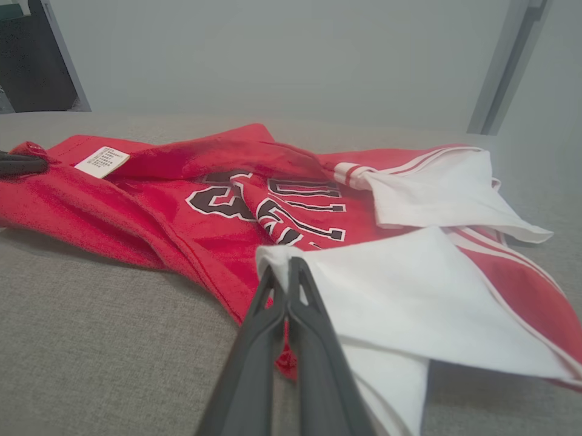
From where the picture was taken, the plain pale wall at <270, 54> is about 65.3 centimetres away.
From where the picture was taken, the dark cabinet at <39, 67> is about 132.9 centimetres away.
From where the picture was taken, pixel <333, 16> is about 59.3 centimetres away.
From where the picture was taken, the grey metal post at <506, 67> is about 58.6 centimetres away.
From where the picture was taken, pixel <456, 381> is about 13.5 centimetres away.
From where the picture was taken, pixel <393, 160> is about 26.4 centimetres away.
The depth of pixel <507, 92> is 61.1 centimetres.
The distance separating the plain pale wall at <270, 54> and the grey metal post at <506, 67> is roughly 46.0 centimetres.
